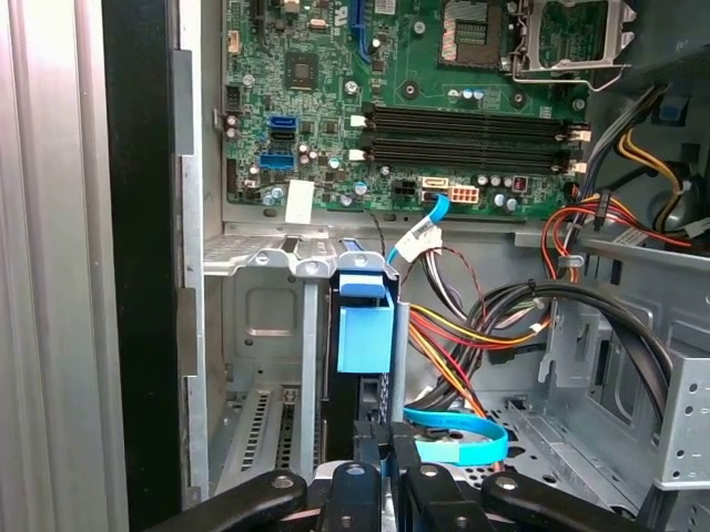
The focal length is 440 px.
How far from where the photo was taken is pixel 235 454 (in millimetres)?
236

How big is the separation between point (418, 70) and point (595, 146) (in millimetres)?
139

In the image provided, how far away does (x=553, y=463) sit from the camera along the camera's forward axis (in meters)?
0.27

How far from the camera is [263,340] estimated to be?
0.33 metres

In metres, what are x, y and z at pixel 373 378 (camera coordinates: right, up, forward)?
(0.007, -0.043, 0.178)

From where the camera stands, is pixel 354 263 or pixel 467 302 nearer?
pixel 354 263

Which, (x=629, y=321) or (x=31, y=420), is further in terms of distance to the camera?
(x=31, y=420)

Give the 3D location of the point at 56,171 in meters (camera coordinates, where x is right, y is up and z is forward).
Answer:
(-0.204, 0.069, 0.295)

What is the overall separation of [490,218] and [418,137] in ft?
0.26

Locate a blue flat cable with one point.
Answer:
[456, 443]

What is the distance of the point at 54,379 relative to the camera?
0.32 m

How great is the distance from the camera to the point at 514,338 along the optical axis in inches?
10.56

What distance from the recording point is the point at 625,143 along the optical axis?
0.28 meters

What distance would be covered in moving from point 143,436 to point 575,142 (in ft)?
1.01

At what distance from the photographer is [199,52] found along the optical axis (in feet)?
0.45

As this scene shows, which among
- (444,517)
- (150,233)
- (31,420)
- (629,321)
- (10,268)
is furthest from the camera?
(31,420)

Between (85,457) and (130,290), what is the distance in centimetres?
27.2

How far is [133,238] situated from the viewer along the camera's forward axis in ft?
0.46
